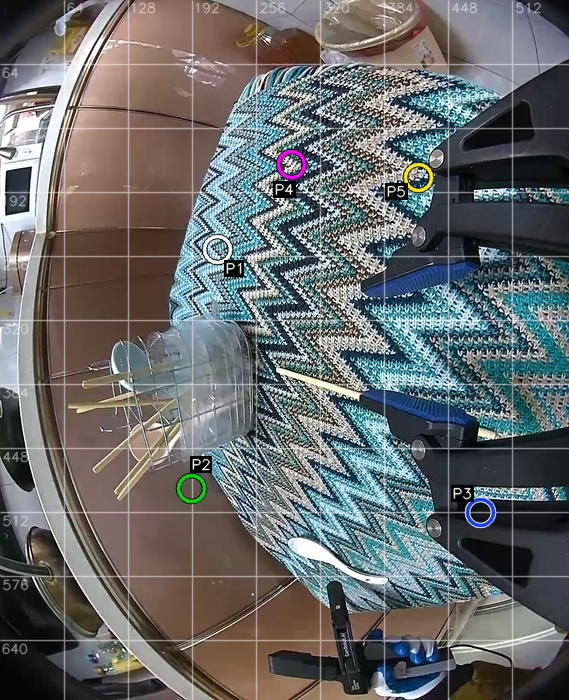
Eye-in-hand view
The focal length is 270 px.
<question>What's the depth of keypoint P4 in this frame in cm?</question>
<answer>20.6</answer>
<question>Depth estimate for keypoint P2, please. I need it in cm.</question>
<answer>42.5</answer>
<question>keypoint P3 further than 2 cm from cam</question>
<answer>Yep</answer>
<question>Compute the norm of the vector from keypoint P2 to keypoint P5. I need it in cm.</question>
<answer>54.8</answer>
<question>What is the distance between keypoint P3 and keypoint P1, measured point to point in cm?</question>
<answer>33.8</answer>
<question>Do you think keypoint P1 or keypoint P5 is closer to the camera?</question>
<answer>keypoint P5</answer>
